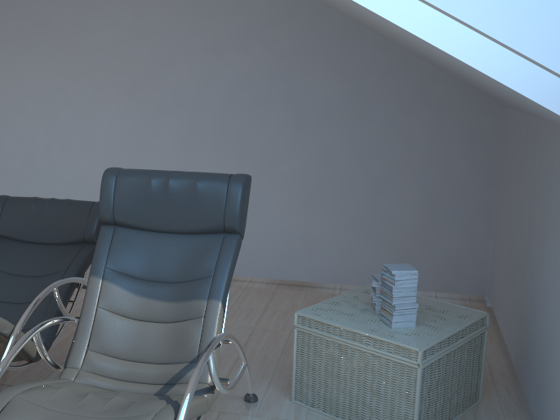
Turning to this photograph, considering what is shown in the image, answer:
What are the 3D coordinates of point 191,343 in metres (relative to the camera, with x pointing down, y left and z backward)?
(0.60, 0.40, -3.20)

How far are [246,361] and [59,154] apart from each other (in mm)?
3269

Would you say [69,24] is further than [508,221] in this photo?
Yes

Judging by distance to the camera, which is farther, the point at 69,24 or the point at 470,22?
the point at 69,24

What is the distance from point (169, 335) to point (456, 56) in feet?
5.59

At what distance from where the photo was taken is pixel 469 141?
18.2 ft

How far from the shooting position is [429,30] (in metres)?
2.68

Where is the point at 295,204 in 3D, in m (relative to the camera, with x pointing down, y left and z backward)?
(-0.04, -0.12, -5.85)

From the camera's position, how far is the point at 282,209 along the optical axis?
19.3 feet

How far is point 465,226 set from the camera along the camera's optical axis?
5.67 meters

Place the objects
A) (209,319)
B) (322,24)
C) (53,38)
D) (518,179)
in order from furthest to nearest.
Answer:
(53,38)
(322,24)
(518,179)
(209,319)

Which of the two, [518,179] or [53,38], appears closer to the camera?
[518,179]

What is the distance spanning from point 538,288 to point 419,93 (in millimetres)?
2126

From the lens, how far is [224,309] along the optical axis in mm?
3283

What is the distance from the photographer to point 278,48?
18.5 feet

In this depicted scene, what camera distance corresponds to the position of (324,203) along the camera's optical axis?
5.81 meters

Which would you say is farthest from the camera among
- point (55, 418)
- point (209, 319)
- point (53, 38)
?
point (53, 38)

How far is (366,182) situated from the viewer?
5727 millimetres

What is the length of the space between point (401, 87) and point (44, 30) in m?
2.95

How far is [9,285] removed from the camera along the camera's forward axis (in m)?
3.97

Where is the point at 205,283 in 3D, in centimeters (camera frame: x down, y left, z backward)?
(34, 35, -332)

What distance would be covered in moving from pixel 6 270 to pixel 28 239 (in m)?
0.25

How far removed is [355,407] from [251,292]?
7.26ft
